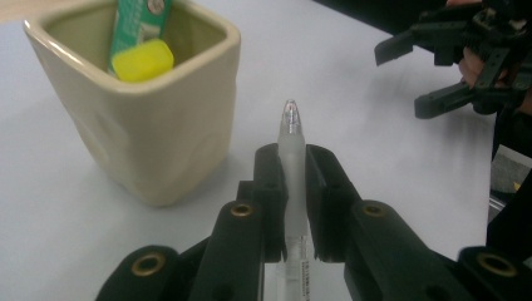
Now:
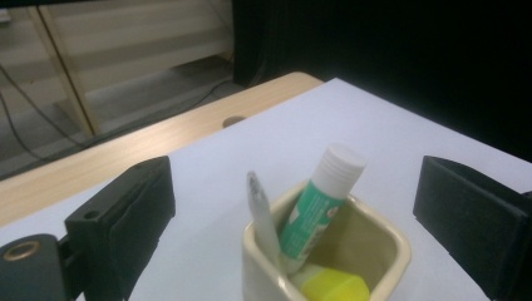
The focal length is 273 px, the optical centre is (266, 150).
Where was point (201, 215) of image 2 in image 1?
[47, 84]
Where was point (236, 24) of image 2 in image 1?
out of view
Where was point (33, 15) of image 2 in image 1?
out of view
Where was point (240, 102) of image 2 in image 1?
out of view
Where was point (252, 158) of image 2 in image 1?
hidden
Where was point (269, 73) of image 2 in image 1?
out of view
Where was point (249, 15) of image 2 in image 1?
out of view
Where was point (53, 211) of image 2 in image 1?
out of view
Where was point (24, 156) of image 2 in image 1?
out of view
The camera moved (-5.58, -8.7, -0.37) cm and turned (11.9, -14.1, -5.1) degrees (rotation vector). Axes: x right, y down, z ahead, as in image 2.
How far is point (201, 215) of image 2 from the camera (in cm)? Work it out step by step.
Match in image 1: (47, 84)
Lens distortion: small
Corrected for the turn = (47, 84) rotated by (-11.9, 14.1, 5.1) degrees = (148, 134)
Parallax in y = 134 - 215 = -81 px
Pixels from centre = 134 - 150 = -16 px
Depth = (focal length * move down - pixels from centre * move ahead) / parallax = (273 * (-8.7) - (-16) * (-0.37)) / (-81) = (-2375.1 - 5.92) / (-81) = -2381.02 / (-81) = 29.4 cm
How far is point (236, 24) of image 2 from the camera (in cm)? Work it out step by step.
Match in image 1: out of view, so can't triangulate
Depth ~ 151.6 cm
